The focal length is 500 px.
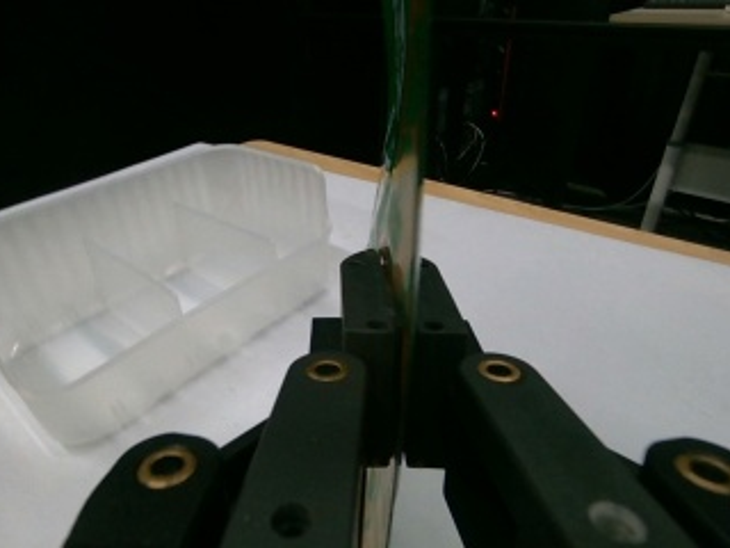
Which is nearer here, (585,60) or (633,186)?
(585,60)

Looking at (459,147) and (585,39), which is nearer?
(585,39)

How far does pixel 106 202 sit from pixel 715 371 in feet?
1.367

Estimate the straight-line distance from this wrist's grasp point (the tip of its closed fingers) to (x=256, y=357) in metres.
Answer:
0.230

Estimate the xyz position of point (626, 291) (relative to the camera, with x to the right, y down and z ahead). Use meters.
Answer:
(0.193, 0.013, 0.376)

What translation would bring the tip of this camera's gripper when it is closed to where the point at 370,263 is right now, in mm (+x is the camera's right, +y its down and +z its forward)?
(-2, -9, 1)

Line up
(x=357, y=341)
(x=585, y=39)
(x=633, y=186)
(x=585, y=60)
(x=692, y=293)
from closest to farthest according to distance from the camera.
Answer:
(x=357, y=341)
(x=692, y=293)
(x=585, y=39)
(x=585, y=60)
(x=633, y=186)

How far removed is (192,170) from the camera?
1.318ft

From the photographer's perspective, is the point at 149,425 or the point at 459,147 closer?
the point at 149,425

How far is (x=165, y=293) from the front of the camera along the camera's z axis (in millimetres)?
281

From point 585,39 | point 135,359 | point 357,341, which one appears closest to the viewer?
point 357,341

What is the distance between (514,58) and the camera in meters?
2.013

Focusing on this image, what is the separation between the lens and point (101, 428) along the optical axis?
26.6 cm

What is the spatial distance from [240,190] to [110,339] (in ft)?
0.513

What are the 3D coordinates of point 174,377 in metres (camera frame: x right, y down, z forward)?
(-0.116, 0.063, 0.295)

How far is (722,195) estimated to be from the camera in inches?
59.17

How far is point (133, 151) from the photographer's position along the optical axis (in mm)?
1350

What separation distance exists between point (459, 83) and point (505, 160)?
41.2 centimetres

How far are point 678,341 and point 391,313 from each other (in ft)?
1.030

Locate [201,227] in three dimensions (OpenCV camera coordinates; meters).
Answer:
(-0.127, -0.036, 0.380)

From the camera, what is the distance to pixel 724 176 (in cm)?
148.1

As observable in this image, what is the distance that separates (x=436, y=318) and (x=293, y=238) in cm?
31.4

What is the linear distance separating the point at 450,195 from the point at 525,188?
1515 millimetres

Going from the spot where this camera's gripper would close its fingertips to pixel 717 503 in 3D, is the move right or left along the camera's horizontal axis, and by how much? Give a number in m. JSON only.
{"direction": "right", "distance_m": 0.033}

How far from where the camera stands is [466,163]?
6.893ft

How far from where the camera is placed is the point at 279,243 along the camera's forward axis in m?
0.402

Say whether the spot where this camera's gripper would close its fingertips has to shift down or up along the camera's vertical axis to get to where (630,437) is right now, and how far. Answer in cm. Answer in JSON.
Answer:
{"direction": "down", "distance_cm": 7.9}
